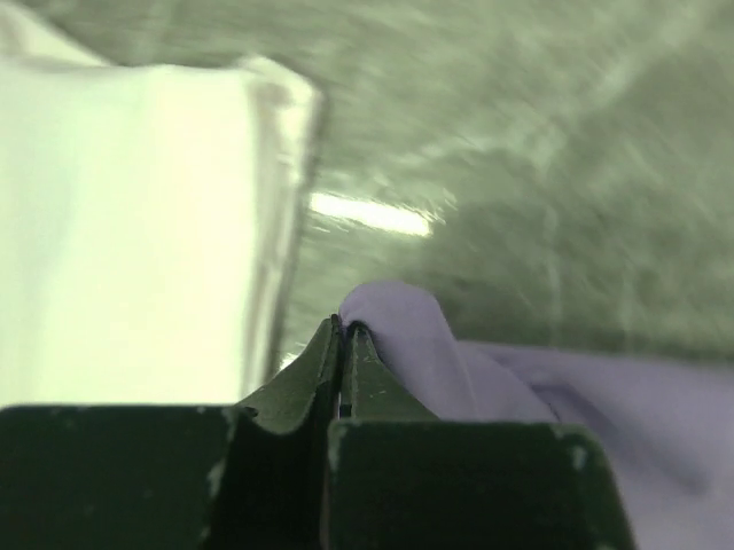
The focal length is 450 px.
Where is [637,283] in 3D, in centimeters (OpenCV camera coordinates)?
(13.0, 0.3, 21.3)

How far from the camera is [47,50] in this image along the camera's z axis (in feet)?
0.799

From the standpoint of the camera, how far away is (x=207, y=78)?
0.698 ft

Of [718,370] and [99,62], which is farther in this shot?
[99,62]

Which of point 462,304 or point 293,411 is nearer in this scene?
point 293,411

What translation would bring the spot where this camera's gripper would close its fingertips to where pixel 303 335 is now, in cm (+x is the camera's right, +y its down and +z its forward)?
(-2.8, 1.4, 9.8)

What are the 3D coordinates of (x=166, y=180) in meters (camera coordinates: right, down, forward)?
(-0.100, -0.049, 0.225)

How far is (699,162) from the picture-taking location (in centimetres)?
20.3

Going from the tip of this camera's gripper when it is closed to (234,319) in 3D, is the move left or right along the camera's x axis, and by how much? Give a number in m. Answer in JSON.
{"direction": "left", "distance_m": 0.060}

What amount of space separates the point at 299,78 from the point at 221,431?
0.220 meters

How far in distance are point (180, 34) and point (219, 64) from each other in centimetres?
2.9

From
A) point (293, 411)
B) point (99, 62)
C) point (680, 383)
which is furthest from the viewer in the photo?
point (99, 62)

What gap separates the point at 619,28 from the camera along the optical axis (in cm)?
20.4

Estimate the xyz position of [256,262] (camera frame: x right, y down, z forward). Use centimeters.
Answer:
(-5.4, -0.7, 22.4)

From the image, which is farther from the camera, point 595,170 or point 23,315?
point 23,315

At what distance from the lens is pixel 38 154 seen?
23.9 centimetres

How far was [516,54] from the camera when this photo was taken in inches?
8.41

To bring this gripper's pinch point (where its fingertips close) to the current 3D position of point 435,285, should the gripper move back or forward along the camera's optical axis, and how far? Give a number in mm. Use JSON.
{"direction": "forward", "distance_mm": 82}

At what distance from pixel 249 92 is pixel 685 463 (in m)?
0.259

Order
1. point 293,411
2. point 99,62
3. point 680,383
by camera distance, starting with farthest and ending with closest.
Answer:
point 99,62 > point 680,383 > point 293,411

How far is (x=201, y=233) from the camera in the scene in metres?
0.224

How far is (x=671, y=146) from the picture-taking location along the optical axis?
205mm

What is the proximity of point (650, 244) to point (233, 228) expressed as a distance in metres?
0.200

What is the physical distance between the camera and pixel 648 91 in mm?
204

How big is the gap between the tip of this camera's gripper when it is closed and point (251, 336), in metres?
0.099

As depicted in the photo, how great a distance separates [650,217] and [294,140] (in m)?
0.176

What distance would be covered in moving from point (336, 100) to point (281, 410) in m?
0.194
